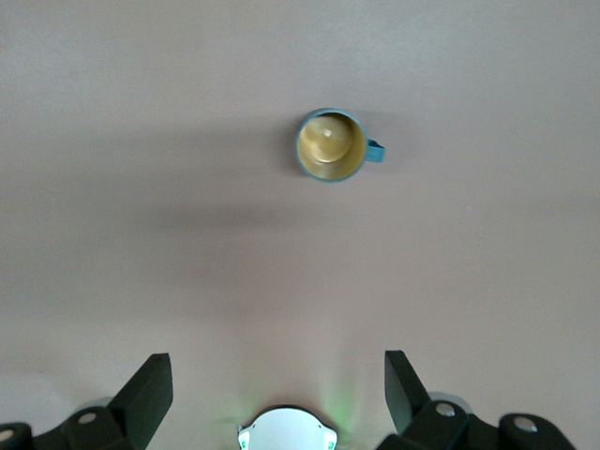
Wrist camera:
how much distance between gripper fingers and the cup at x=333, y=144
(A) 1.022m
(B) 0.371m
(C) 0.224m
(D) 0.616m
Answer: B
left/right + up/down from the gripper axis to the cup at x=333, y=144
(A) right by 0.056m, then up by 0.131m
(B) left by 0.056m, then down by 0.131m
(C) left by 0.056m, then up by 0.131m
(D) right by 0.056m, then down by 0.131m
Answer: A
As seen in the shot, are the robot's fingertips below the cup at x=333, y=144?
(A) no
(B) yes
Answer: B
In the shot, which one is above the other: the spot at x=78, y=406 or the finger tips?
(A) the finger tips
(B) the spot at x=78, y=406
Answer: A
